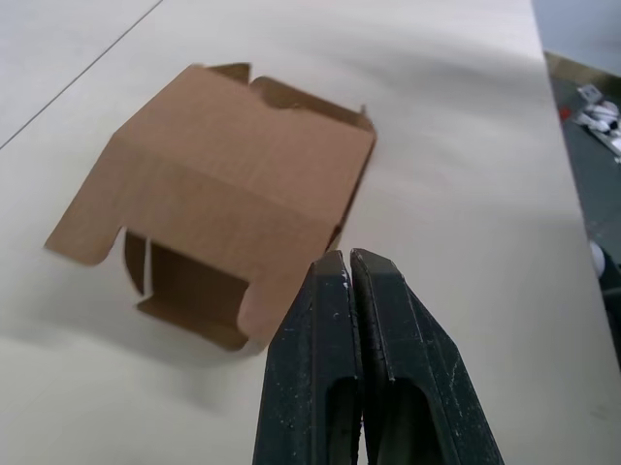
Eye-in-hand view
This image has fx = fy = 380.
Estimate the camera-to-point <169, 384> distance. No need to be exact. 16 cm
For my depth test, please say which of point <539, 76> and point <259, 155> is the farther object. point <539, 76>
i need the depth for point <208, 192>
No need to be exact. 15 cm
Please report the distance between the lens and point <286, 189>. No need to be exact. 15 cm
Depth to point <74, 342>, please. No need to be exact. 17 cm
